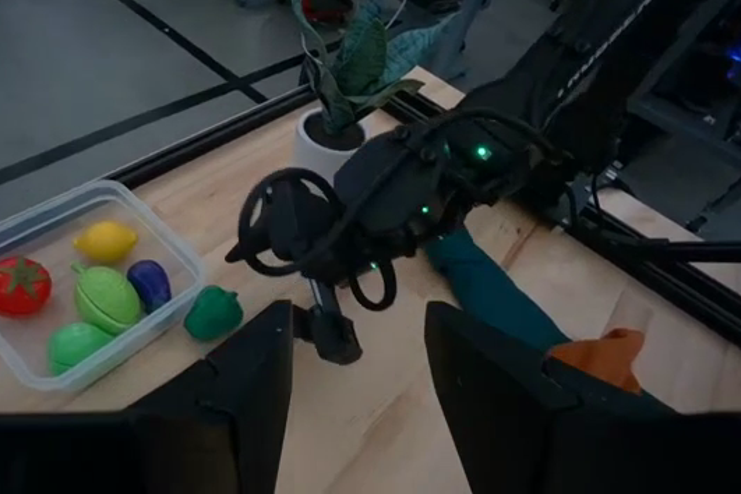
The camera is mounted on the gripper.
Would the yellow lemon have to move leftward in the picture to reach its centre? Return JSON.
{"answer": "no"}
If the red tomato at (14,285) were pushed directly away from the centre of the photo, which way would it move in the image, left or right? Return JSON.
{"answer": "left"}
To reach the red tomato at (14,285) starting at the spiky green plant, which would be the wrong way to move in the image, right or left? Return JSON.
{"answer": "right"}
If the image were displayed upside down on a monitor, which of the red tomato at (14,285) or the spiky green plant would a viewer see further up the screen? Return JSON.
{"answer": "the red tomato"}
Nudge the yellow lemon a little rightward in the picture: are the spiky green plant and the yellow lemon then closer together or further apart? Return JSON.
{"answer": "closer together"}
